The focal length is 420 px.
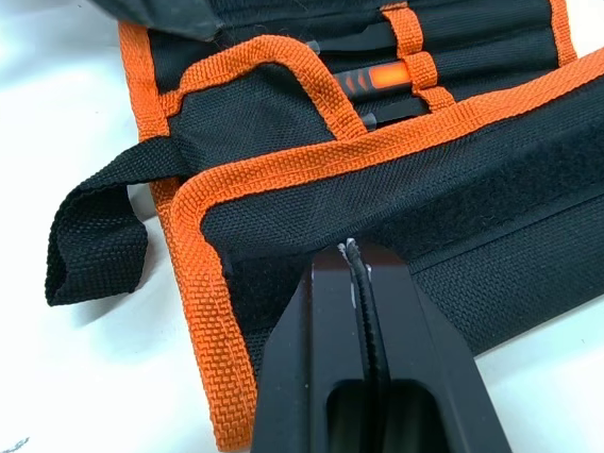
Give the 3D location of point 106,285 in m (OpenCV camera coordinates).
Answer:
(-0.044, 0.013, 0.094)

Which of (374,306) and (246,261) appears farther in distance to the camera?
(246,261)

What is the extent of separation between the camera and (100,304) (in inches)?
3.80

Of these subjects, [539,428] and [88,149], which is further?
[88,149]

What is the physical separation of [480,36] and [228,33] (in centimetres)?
9.3

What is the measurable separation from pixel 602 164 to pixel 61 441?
0.480 ft

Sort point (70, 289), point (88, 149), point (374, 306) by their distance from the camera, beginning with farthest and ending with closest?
point (88, 149), point (70, 289), point (374, 306)

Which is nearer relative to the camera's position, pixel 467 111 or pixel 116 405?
pixel 116 405

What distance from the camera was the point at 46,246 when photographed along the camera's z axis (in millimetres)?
105

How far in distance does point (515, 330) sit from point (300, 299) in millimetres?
55

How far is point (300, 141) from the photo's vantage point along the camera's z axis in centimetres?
11.8

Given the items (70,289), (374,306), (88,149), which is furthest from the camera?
(88,149)

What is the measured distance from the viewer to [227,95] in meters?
0.126

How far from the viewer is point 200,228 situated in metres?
0.102

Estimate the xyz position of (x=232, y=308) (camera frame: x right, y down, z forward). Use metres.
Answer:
(-0.015, 0.018, 0.091)

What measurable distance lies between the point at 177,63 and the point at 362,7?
7.0 centimetres

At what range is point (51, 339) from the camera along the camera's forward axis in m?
0.093

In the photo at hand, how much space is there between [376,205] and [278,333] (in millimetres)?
48

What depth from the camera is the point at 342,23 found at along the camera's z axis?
148 mm

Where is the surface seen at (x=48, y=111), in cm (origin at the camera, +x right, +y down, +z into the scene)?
(-7.9, -3.6, 12.8)

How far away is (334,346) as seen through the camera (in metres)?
0.062

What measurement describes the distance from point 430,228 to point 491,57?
0.085m

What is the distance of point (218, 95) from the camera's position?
12.6 cm
